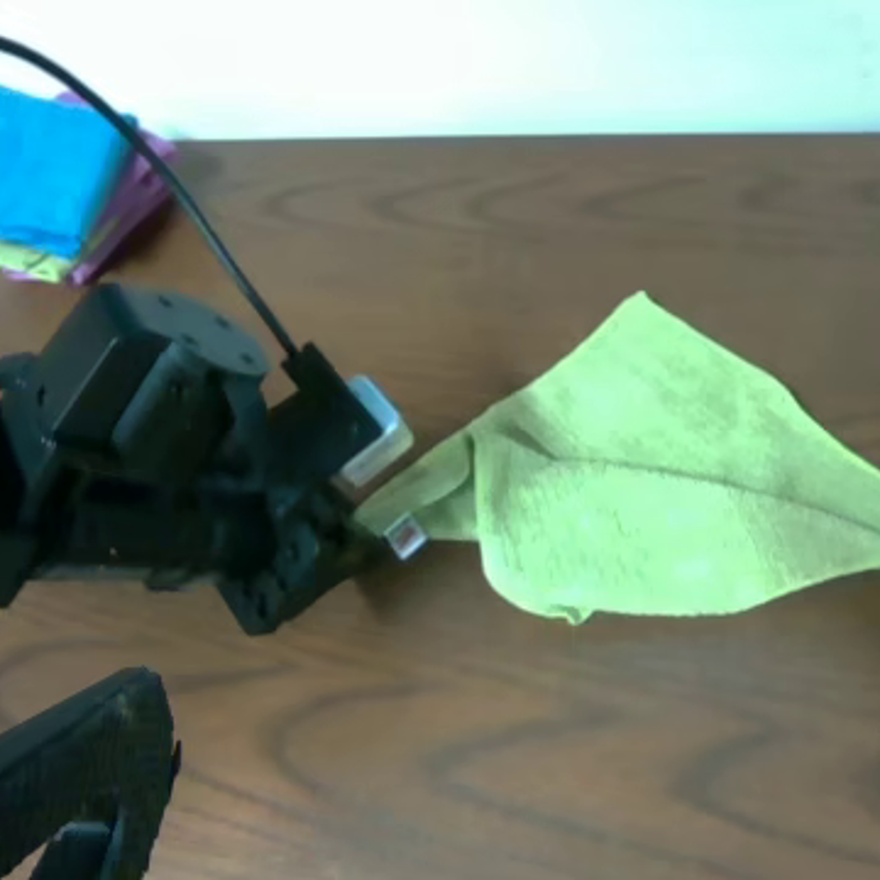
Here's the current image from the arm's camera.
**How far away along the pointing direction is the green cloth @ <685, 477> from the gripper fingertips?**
0.36 meters

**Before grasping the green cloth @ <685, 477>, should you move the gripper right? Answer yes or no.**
yes

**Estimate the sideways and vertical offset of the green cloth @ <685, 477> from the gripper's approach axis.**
0.09 meters to the right; 0.15 meters down

